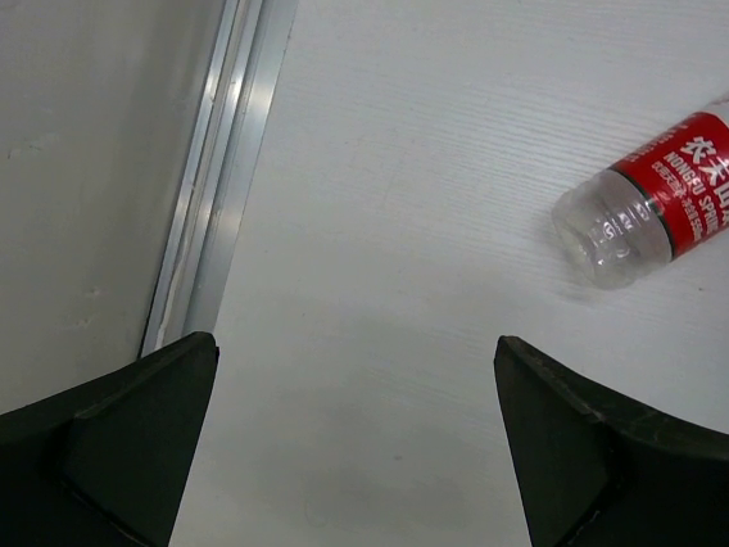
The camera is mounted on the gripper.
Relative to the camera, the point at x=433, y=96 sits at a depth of 338 mm.
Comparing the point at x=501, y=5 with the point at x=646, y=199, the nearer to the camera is the point at x=646, y=199.
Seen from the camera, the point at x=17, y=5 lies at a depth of 261 mm.
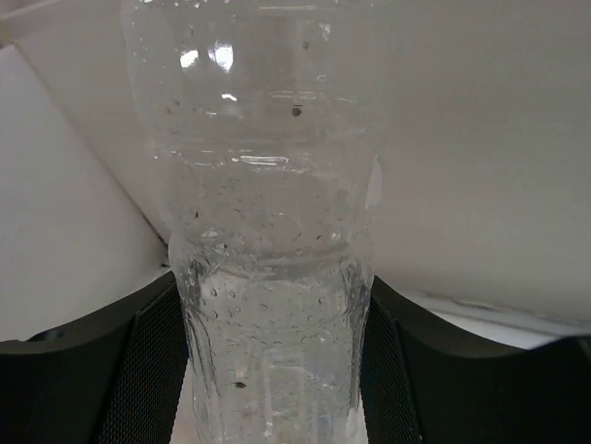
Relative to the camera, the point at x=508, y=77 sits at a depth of 350 mm.
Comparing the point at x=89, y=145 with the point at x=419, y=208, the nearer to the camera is the point at x=419, y=208.
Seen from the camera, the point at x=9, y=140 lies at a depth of 632 mm.
